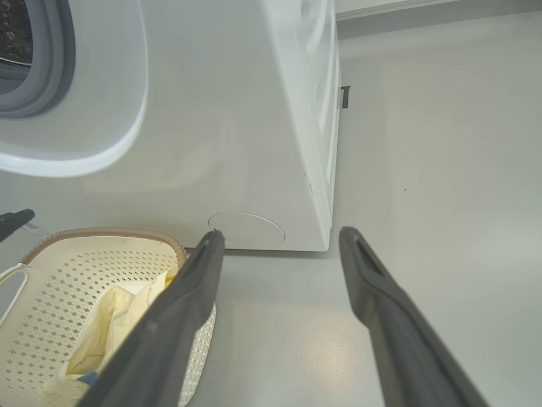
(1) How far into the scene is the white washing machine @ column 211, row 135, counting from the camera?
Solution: Approximately 25.1 centimeters
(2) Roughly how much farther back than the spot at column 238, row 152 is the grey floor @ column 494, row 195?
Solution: Approximately 14.3 centimeters
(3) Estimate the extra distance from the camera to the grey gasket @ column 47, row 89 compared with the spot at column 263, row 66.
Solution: Approximately 7.9 centimeters
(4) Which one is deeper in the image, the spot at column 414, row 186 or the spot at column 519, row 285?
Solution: The spot at column 414, row 186
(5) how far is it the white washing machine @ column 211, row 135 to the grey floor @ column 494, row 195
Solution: Approximately 41.3 centimeters
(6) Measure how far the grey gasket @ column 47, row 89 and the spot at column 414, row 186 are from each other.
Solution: Approximately 48.1 centimeters
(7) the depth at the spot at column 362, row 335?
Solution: Approximately 35.2 centimeters
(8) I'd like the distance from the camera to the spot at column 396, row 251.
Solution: Approximately 40.0 centimeters
